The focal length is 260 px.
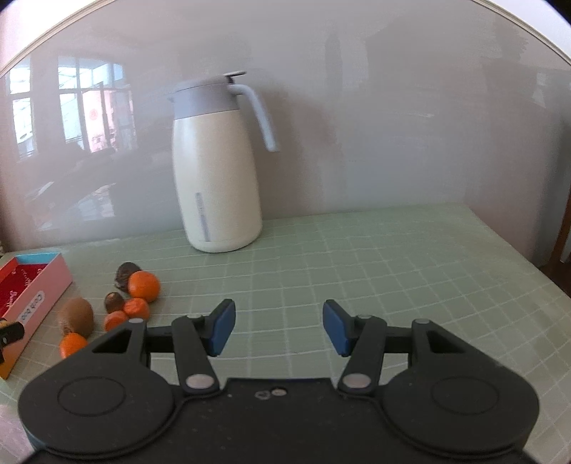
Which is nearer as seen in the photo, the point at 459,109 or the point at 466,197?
the point at 459,109

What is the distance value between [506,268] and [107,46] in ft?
2.79

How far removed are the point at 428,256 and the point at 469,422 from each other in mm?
377

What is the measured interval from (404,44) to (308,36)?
0.646 feet

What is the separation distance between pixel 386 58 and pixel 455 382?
55.2cm

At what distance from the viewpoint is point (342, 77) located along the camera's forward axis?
42.0cm

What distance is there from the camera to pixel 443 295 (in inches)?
11.18

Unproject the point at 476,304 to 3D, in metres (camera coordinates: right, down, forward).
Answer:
(0.246, 0.077, 0.257)

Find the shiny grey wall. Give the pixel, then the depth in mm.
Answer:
(392, 125), 460 mm

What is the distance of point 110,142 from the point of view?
457 mm

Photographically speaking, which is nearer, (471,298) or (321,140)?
(471,298)

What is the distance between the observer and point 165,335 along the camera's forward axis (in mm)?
86

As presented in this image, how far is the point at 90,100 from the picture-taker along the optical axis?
0.41m

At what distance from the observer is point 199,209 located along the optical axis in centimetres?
38.5

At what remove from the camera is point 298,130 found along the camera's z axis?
46.7cm

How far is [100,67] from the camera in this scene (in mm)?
375

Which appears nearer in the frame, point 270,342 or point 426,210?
point 270,342

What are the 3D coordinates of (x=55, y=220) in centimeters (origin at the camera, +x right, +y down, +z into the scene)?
(-59.7, -5.9, 52.6)
